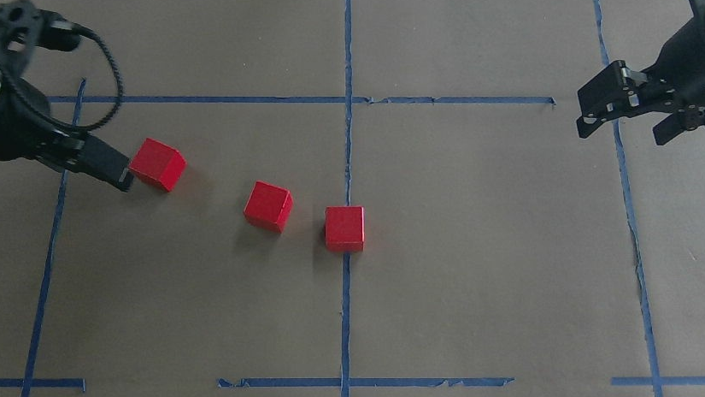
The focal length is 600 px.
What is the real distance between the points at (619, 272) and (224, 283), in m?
0.532
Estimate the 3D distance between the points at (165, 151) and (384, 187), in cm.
30.5
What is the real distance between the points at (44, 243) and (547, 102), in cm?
74.6
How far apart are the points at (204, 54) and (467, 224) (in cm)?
47.6
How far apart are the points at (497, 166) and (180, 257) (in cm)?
46.2
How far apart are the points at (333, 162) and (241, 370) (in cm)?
30.5
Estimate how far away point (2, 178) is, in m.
0.853
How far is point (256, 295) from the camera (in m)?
0.794
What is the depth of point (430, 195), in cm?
84.8
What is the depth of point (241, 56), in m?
0.926
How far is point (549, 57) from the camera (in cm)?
92.9
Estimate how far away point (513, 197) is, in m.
0.847
